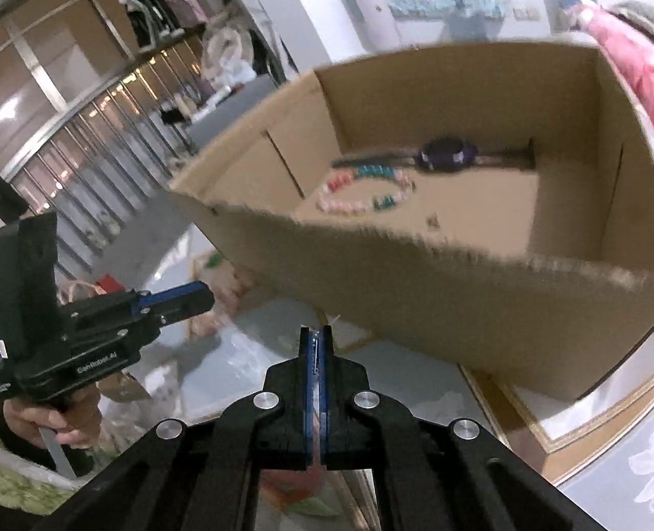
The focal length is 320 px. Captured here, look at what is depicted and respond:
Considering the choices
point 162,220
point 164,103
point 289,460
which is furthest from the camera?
point 164,103

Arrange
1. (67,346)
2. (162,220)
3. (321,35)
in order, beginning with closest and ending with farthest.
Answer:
(67,346) < (321,35) < (162,220)

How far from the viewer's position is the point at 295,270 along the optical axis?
18.8 centimetres

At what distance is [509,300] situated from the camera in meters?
0.089

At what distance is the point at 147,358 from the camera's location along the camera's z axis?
28.9cm

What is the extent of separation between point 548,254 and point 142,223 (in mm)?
2330

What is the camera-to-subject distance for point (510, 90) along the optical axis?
20.4cm

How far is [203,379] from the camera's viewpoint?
9.52 inches

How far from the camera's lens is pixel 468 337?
0.129 m

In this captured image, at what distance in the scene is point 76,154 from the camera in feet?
5.617

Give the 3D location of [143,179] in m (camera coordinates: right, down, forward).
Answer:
(-1.488, -0.694, 2.187)

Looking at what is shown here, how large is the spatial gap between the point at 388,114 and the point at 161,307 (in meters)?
0.285

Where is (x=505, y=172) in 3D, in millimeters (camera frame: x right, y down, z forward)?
(158, -82, 239)

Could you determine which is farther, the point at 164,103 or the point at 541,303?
the point at 164,103

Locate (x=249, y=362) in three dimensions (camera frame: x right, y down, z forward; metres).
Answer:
(-0.060, 0.076, 0.233)

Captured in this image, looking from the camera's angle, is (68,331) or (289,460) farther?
(68,331)

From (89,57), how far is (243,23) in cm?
138.9

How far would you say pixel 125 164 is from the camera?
6.699 feet

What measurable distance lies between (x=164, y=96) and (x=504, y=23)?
2622 mm

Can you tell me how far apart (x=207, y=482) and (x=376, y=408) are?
0.045 m

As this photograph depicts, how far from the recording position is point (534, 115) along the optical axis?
8.14 inches

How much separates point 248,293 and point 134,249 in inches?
73.78

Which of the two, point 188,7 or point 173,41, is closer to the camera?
point 188,7
